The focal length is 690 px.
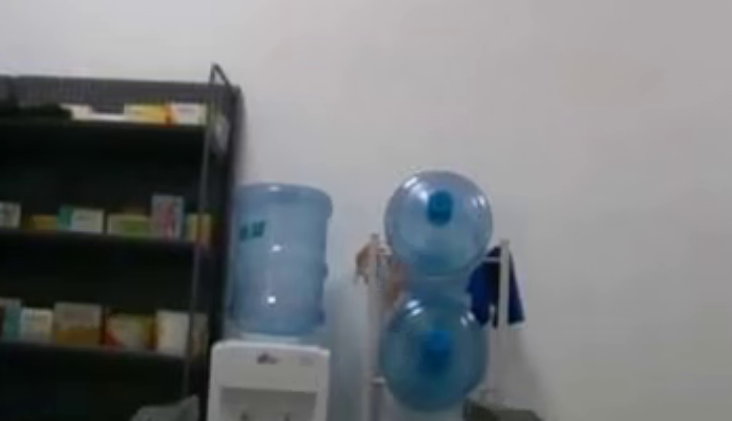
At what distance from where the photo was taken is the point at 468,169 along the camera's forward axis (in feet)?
7.100

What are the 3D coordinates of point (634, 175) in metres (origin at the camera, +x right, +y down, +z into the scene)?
(0.799, -0.100, 2.165)

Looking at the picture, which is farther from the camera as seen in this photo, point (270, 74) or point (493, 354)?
point (270, 74)

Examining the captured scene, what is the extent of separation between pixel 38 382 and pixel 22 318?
0.207 metres

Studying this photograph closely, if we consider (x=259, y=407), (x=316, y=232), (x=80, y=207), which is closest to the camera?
(x=259, y=407)

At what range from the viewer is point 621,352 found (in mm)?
2102

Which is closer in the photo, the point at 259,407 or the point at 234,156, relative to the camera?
the point at 259,407

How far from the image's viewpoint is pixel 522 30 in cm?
221.4

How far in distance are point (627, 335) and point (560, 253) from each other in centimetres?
31.0

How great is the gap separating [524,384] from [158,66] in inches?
59.47

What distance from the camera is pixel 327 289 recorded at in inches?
83.23

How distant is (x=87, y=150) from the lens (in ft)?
6.894

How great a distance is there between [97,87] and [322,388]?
1.215 metres

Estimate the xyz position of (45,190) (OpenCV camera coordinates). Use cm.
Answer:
(-101.6, -6.4, 209.5)

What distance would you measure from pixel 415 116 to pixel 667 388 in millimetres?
1102

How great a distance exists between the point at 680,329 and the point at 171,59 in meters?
1.768

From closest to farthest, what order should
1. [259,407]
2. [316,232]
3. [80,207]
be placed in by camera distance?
1. [259,407]
2. [316,232]
3. [80,207]

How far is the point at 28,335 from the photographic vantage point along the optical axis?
6.424 ft

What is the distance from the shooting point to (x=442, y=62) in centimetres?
220.2

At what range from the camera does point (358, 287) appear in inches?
83.16

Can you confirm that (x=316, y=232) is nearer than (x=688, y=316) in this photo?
Yes

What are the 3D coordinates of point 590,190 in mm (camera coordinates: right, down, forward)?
(668, -56, 2159)

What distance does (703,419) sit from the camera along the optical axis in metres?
2.081
